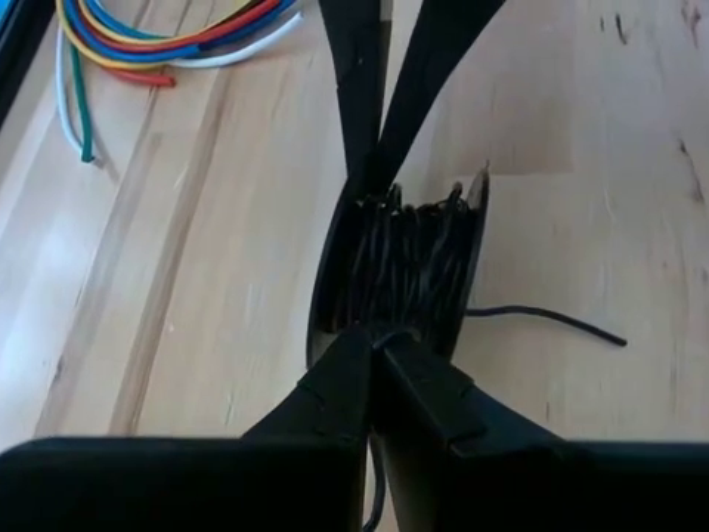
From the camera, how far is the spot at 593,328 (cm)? ~15.3 centimetres
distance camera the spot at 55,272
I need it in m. ~0.245 metres
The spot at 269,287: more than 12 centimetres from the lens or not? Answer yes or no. yes
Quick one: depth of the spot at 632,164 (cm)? ~16.8 centimetres
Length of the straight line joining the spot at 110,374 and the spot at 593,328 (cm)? ~19.5 centimetres
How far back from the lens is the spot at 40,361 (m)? ~0.225 metres
